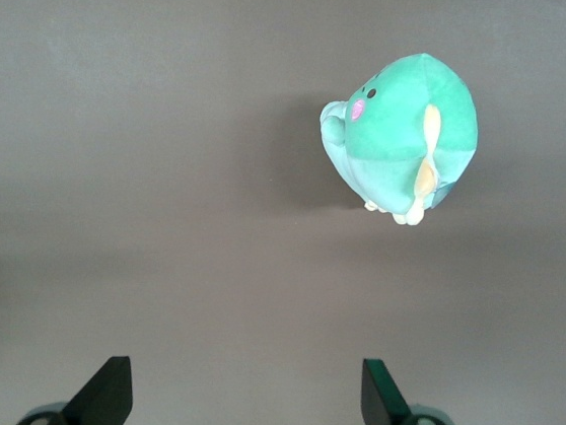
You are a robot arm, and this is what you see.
> the camera and point column 409, row 349 more than 50 inches apart? Format: JSON
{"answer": false}
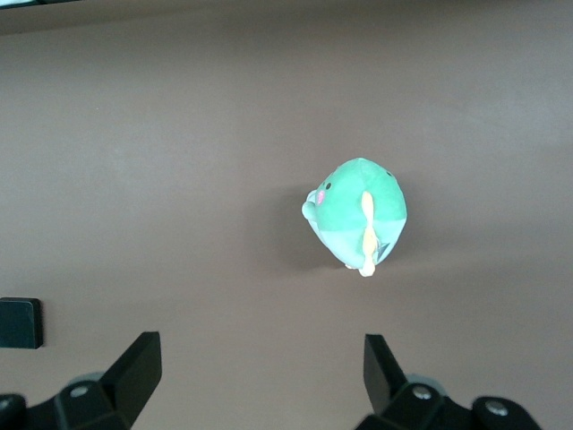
> the camera and point column 38, row 334 more than 52 inches apart? Format: JSON
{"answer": false}
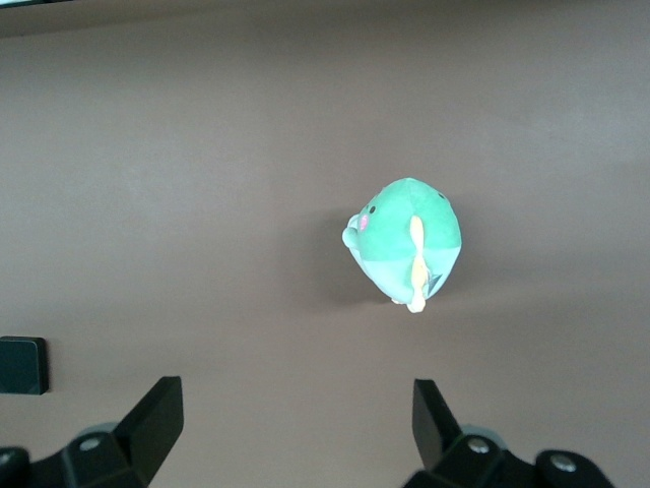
> the camera and point column 88, row 440 more than 10 inches apart? Format: JSON
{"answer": false}
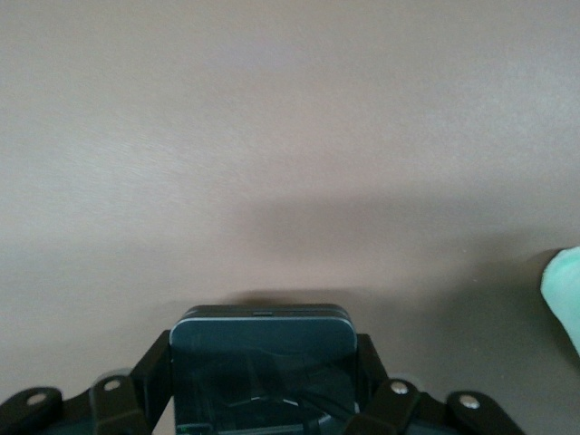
> the camera and point column 13, row 191 more than 3 inches apart? Format: JSON
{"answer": true}
